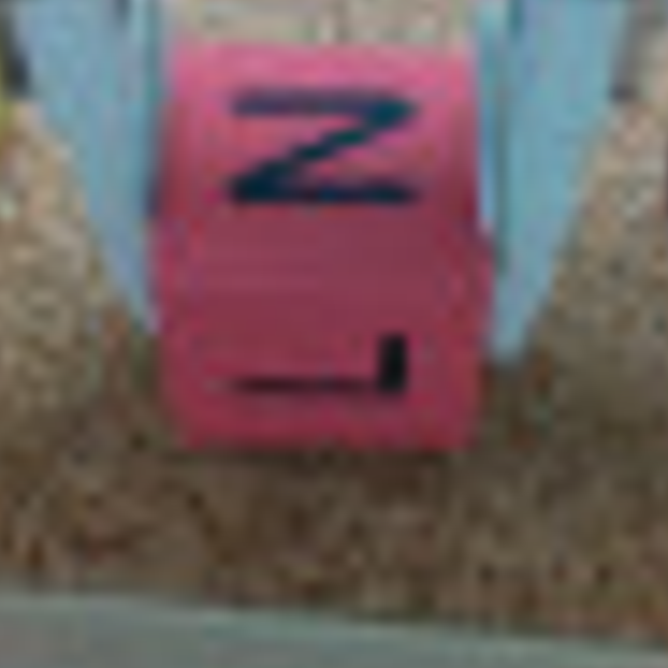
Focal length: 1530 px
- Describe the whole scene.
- A pink block with dark letters on it sits between two pale blue gripper fingers. Behind and below it is a speckled brown surface that looks like cork. A pale grey strip runs along the bottom of the photo, and the image is quite blurry.
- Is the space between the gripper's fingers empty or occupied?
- Occupied
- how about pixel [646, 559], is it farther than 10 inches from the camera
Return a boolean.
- false
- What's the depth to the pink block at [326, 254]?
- The pink block at [326, 254] sits about 6.4 inches away.
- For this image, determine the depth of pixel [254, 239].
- Depth: 6.5 inches.
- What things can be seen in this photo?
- A pink block with dark letters, two pale blue gripper fingers, a speckled brown surface and a pale strip along the bottom edge.
